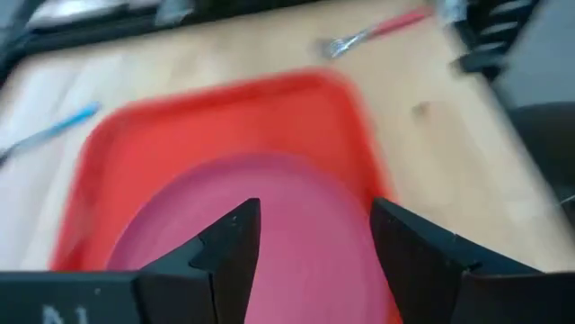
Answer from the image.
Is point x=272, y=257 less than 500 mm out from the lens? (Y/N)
Y

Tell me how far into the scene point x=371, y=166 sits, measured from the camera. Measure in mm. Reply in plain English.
Measured from the camera, point x=371, y=166 is 297 mm away.

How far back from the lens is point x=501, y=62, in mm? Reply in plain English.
Seen from the camera, point x=501, y=62 lies at a depth of 379 mm.

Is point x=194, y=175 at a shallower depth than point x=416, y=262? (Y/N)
N

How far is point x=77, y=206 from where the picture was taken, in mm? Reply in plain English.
From the viewpoint of this photo, point x=77, y=206 is 333 mm away.

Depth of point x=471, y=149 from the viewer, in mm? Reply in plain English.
As far as I can tell, point x=471, y=149 is 319 mm from the camera.

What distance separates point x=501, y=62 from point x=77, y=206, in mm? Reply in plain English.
Point x=501, y=62 and point x=77, y=206 are 557 mm apart.

